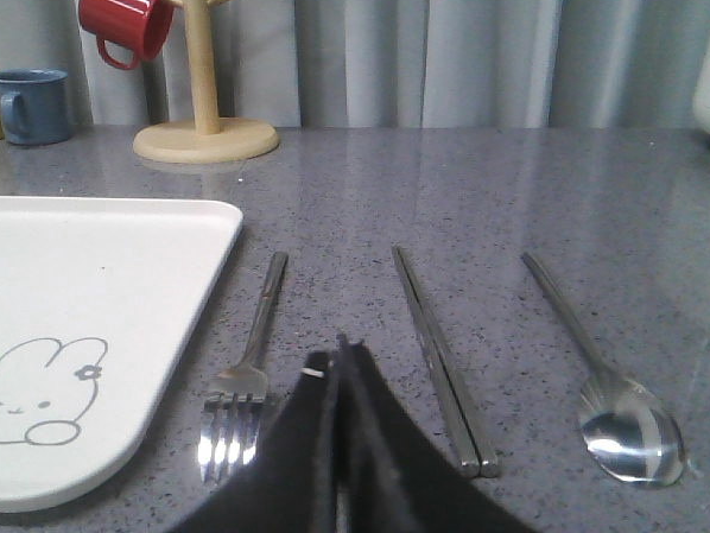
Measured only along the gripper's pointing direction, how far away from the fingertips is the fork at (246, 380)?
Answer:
4.2 in
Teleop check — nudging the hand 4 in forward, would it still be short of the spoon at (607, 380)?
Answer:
yes
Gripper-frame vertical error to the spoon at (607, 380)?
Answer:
3.1 in down
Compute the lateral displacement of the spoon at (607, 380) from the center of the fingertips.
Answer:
4.6 in right
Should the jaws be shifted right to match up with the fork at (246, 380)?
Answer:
no
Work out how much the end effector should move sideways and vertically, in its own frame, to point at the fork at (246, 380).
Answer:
1.5 in left, 2.7 in down
